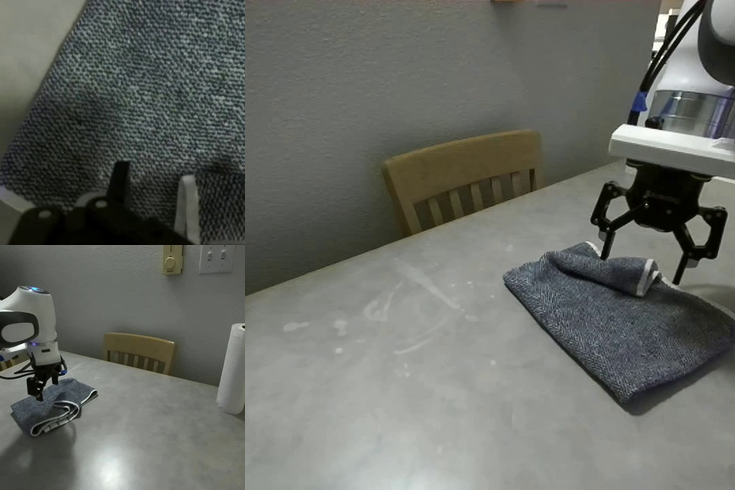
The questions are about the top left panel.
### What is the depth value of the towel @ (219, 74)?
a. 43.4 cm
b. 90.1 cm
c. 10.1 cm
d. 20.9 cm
d

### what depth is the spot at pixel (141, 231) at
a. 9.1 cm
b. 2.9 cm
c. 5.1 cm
a

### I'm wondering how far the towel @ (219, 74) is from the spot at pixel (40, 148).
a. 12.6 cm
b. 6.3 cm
a

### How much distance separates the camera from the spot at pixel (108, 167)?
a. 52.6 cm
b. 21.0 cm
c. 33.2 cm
b

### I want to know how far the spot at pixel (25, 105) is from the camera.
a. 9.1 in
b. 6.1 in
a

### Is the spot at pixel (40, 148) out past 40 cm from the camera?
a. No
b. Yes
a

